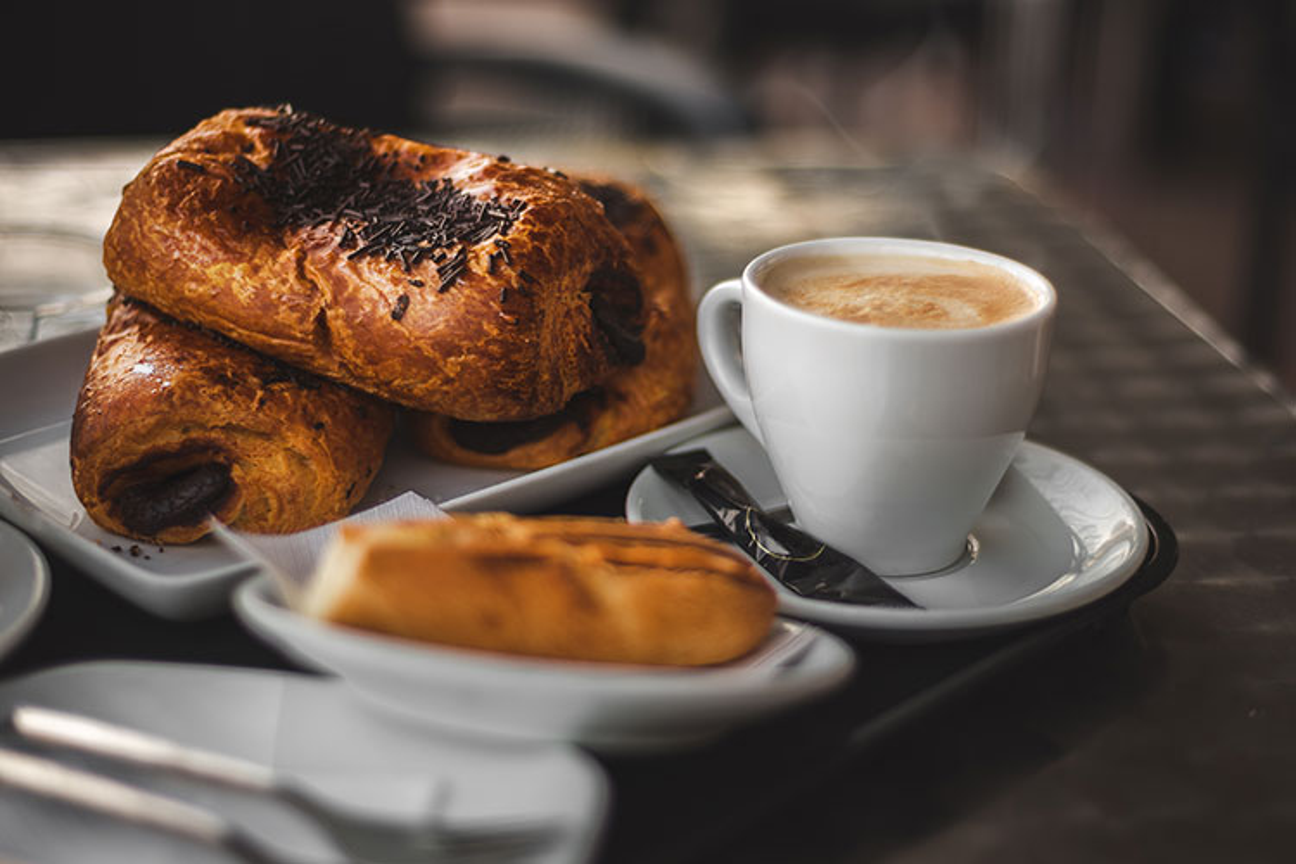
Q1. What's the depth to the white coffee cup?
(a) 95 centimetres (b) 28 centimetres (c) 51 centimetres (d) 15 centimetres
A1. (c) 51 centimetres

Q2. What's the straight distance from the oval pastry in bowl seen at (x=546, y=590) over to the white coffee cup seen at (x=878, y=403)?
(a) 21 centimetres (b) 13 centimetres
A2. (b) 13 centimetres

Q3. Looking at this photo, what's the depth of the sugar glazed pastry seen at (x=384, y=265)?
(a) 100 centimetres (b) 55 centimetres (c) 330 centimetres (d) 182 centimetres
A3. (b) 55 centimetres

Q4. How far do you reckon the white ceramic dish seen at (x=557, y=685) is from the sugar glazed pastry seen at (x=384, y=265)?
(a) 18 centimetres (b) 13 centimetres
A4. (a) 18 centimetres

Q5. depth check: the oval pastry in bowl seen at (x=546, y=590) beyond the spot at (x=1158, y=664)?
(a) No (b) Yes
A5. (a) No

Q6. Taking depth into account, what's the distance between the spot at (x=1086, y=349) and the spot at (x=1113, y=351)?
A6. 1 centimetre.

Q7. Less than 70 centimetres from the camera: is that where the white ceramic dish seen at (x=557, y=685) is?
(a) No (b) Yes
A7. (b) Yes

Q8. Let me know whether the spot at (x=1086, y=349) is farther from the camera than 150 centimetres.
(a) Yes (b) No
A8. (b) No

